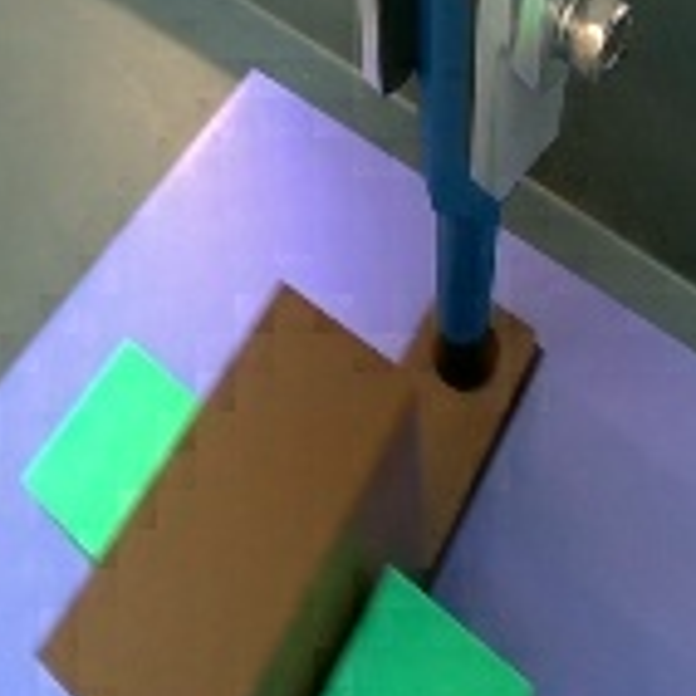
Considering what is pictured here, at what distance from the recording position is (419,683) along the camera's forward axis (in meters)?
0.137

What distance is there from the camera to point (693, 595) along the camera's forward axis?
0.623 ft

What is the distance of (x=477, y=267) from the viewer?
17.7 centimetres

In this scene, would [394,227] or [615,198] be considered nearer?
[394,227]

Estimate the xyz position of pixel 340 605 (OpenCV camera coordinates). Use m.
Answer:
(-0.001, 0.033, 0.136)

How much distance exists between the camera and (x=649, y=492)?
201 mm

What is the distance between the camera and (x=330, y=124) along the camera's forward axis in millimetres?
265

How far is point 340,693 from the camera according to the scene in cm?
13.8

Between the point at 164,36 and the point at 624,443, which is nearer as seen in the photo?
the point at 624,443

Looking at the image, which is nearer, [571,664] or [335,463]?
[335,463]

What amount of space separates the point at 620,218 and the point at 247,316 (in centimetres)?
15.4

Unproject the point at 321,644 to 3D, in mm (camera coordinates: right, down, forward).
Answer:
(-4, 38, 135)

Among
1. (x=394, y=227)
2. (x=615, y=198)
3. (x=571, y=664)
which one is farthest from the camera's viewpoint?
(x=615, y=198)

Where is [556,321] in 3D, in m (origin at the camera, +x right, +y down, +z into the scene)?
(0.063, -0.006, 0.225)

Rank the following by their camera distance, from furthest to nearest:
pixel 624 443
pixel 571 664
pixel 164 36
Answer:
pixel 164 36 → pixel 624 443 → pixel 571 664

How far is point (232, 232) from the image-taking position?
0.818ft

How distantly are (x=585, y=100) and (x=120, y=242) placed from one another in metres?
0.172

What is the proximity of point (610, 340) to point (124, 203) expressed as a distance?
8.15 inches

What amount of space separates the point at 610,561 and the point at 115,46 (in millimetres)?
289

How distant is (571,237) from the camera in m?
0.300

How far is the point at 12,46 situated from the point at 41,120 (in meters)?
0.046

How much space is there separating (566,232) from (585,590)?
137 mm

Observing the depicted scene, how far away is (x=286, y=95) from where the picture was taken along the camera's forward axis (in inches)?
10.71
